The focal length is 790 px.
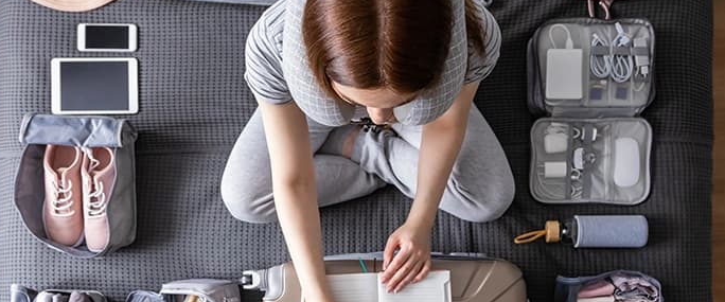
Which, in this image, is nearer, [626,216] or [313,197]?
[313,197]

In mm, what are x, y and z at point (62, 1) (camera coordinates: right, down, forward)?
(-572, -284, 1497)

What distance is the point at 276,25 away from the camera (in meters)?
1.01

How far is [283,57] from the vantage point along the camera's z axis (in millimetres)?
964

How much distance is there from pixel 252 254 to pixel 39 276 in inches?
16.0

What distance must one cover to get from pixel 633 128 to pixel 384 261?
0.56 meters

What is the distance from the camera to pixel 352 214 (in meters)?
1.47

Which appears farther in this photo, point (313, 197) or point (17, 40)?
point (17, 40)

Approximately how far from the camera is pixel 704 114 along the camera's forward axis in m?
1.53

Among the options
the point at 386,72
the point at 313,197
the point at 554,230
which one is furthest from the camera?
the point at 554,230

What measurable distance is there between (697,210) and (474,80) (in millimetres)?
671

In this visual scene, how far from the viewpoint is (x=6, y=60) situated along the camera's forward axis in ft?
4.94

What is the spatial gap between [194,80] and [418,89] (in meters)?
0.75

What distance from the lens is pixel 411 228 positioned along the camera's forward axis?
127 centimetres

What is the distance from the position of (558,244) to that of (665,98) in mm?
344

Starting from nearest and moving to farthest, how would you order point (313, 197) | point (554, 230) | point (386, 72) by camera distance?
point (386, 72) < point (313, 197) < point (554, 230)

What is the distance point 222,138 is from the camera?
1.50 metres

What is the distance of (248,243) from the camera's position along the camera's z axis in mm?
1466

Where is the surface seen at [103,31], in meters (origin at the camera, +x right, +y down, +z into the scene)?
(-0.49, -0.23, 1.49)

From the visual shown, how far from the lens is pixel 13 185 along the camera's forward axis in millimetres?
1478

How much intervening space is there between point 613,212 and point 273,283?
2.13 ft

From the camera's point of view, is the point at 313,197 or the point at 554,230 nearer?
the point at 313,197

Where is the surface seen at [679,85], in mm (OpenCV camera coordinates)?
(600, -124, 1502)
